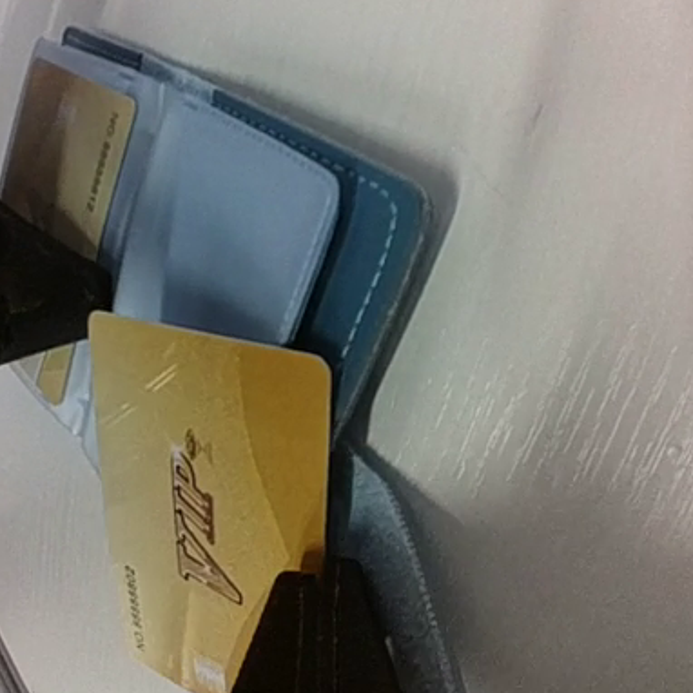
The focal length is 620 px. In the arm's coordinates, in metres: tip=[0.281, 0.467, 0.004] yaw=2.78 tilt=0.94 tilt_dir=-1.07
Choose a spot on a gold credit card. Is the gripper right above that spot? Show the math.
Gold credit card: pixel (71, 136)
Spot straight below the gripper: (339, 582)
Gap right in the picture ≈ -0.079 m
Gap up in the picture ≈ 0.096 m
Picture right, in the arm's axes = (cos(yaw), sin(yaw)) = (cos(2.78), sin(2.78)) = (-0.935, 0.354)
Picture up, in the arm's axes = (-sin(yaw), cos(yaw)) = (-0.354, -0.935)
Move = gap right × picture right + gap up × picture up = -0.079 × (-0.935, 0.354) + 0.096 × (-0.354, -0.935) = (0.040, -0.118) m
Target = tip + move = (0.281, 0.467) + (0.040, -0.118) = (0.321, 0.349) m
Distance to move = √(0.040² + (-0.118)²) = 0.125 m
Lined up (within 0.02 m)? 0.125 ≥ 0.02, so no
